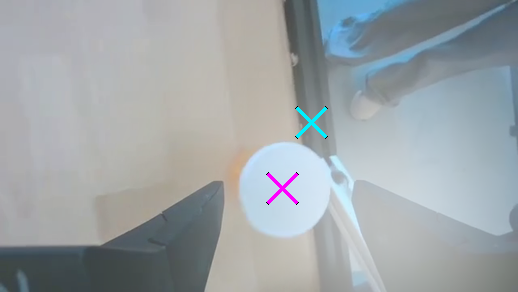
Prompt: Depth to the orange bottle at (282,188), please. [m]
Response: 0.121 m

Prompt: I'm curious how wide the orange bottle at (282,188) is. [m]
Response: 0.043 m

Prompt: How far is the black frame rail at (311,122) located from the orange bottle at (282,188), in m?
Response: 0.090 m

